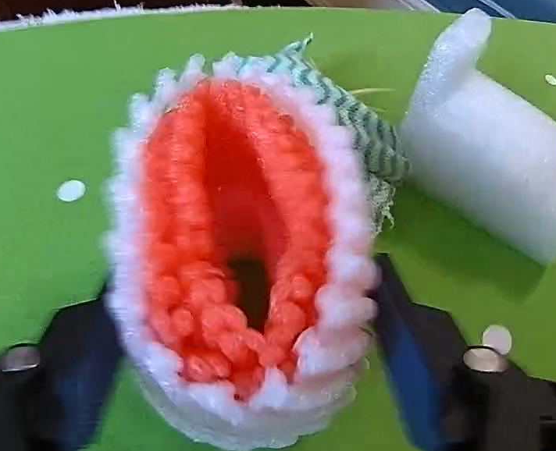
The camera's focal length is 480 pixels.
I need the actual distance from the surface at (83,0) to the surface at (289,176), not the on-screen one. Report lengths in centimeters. ~49.3 centimetres
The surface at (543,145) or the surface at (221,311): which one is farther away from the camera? the surface at (543,145)
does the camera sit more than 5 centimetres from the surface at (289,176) yes
